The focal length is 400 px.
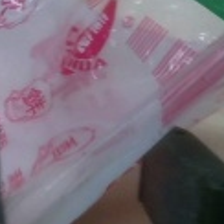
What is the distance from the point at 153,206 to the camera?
9.5cm

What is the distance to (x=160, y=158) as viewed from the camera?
0.303ft

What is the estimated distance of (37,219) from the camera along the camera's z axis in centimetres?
8.2

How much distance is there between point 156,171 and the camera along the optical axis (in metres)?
0.094

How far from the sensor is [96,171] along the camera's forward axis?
3.31 inches

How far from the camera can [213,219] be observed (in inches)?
2.98

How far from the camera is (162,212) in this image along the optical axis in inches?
3.59
